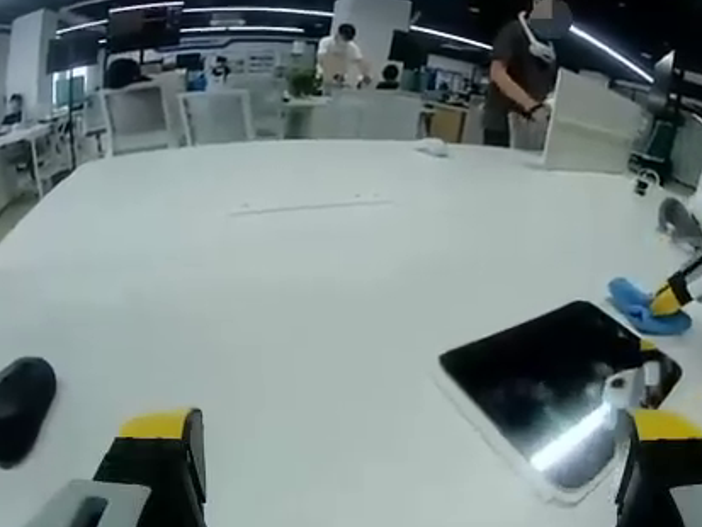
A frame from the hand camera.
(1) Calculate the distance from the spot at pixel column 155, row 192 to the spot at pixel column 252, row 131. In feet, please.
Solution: 4.2 feet
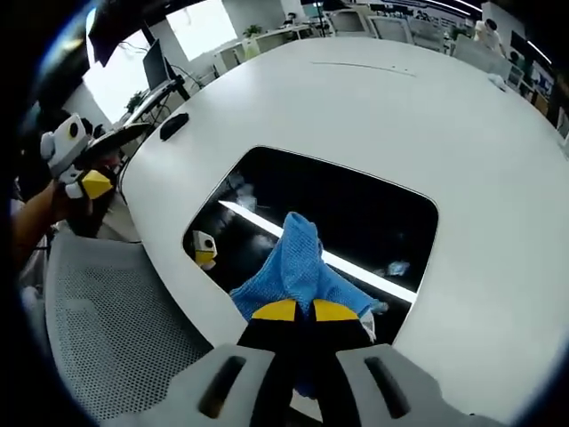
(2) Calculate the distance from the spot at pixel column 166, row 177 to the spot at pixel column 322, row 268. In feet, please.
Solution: 1.1 feet
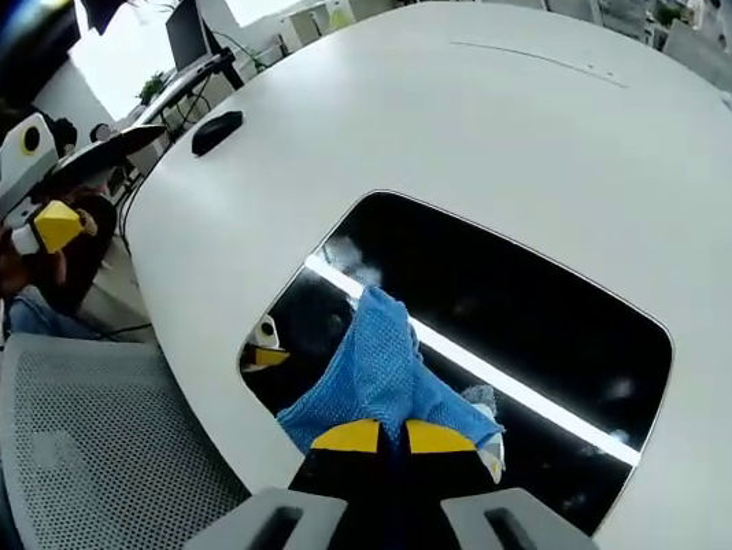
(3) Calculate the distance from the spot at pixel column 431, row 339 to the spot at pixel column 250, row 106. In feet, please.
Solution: 1.7 feet
